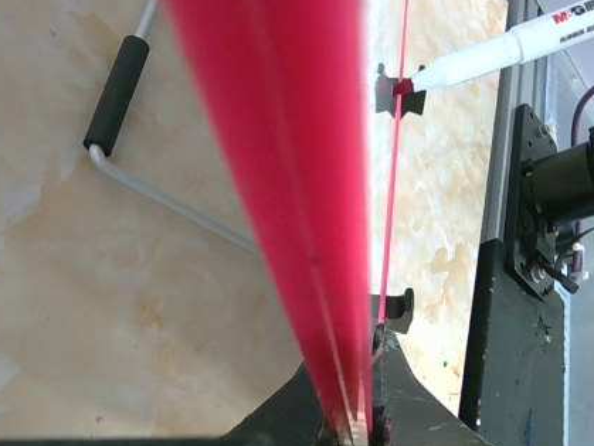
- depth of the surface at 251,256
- Approximately 25.0 cm
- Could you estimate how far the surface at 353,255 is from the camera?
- Approximately 6.0 cm
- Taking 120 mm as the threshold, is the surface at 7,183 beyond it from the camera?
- Yep
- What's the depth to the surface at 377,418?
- Approximately 8.5 cm
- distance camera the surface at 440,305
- Approximately 34.4 cm
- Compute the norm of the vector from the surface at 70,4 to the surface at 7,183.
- Approximately 7.9 cm
